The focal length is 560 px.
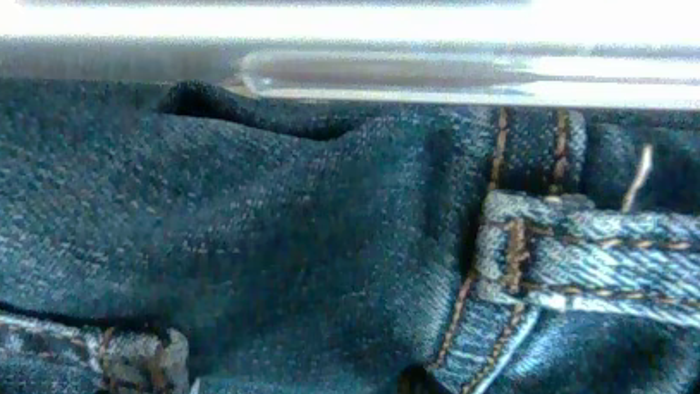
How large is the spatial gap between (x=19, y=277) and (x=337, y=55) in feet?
0.346

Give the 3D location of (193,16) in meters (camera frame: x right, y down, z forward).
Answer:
(-0.045, -0.052, 0.155)

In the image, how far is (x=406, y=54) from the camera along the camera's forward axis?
0.159m

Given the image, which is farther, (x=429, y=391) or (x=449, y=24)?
(x=449, y=24)

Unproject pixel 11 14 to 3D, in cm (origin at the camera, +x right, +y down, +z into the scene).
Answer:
(-9.9, -5.4, 15.2)

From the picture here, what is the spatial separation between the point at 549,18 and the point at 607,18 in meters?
0.015

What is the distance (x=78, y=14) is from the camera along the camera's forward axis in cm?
15.3

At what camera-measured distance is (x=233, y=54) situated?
0.158m

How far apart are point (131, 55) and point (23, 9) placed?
35 millimetres

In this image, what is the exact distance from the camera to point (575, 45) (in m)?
0.161

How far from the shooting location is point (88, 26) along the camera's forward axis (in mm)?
154

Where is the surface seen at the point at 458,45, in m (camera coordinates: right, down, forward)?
(0.029, -0.042, 0.159)

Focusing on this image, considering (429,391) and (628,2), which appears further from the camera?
(628,2)

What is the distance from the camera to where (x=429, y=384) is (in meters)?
0.085

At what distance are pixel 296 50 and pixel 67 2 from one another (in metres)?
0.068

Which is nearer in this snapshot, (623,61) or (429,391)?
(429,391)

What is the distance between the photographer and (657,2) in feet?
0.525

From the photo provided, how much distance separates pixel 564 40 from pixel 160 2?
113 mm

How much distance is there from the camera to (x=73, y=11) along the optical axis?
15.3cm

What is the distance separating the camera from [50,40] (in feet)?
0.505
